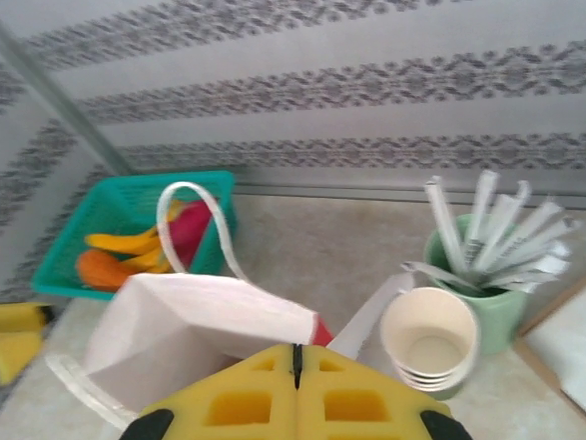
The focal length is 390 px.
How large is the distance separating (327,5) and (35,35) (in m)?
0.541

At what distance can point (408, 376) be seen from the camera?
37.6cm

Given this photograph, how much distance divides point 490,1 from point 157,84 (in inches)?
20.82

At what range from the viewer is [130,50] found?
644 mm

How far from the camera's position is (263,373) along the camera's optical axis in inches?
3.02

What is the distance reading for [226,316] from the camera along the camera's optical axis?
0.437m

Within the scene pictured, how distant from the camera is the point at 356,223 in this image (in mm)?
672

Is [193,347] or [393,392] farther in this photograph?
[193,347]

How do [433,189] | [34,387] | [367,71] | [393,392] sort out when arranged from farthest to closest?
[34,387], [367,71], [433,189], [393,392]

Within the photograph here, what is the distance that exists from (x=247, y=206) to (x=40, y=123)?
0.443m

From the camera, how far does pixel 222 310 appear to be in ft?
1.392

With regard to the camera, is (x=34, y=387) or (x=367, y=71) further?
(x=34, y=387)

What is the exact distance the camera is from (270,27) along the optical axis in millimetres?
528

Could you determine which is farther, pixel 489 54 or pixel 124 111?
pixel 124 111

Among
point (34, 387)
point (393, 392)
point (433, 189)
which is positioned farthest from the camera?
point (34, 387)

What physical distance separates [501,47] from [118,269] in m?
0.675

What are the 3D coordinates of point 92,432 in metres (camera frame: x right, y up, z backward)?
(-0.312, -0.330, -0.608)

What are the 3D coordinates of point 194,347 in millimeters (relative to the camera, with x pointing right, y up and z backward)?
(-123, -159, -490)

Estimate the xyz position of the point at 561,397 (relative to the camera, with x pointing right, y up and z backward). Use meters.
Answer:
(0.297, -0.196, -0.428)

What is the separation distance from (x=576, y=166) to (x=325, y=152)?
0.377 meters

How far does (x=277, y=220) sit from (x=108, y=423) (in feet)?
1.403

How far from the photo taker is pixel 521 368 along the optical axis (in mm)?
462

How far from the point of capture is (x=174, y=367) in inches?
18.02
